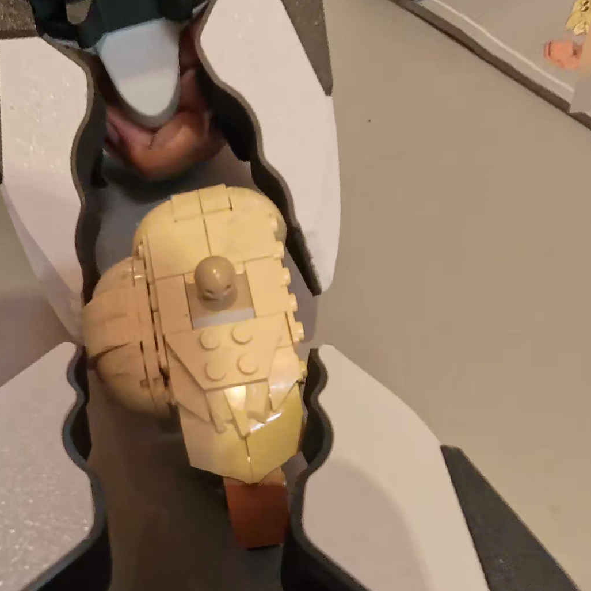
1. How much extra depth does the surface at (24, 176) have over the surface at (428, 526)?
About 2.2in.
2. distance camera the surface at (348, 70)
Maybe 10.9in.
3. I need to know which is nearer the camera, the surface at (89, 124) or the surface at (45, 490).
The surface at (45, 490) is nearer.
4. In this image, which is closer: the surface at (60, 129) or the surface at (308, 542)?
Pretty sure it's the surface at (308, 542).
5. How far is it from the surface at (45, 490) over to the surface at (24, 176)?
approx 4.0in
